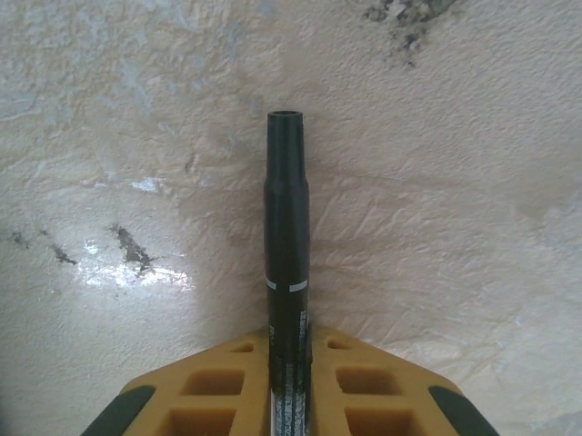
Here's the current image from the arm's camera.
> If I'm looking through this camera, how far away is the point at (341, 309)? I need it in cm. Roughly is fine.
That's 9cm.
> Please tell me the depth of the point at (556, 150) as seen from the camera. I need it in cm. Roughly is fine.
7cm or so.
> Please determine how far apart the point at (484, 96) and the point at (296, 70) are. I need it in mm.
About 36mm, straight-line.
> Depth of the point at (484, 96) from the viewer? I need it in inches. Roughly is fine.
The depth is 3in.
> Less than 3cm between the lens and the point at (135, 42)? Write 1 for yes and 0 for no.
0
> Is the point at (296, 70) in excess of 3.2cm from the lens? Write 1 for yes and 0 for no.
1
